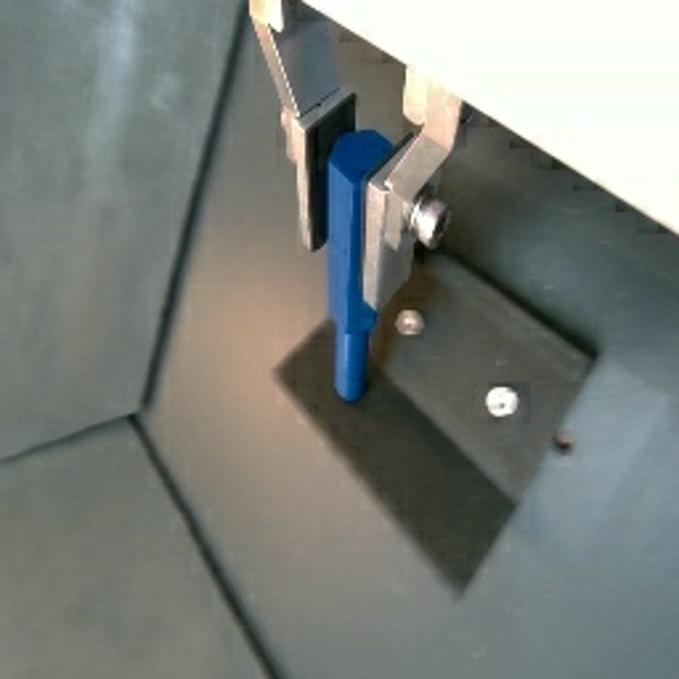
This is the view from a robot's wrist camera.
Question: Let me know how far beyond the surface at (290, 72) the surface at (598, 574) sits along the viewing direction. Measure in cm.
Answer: Roughly 4.6 cm

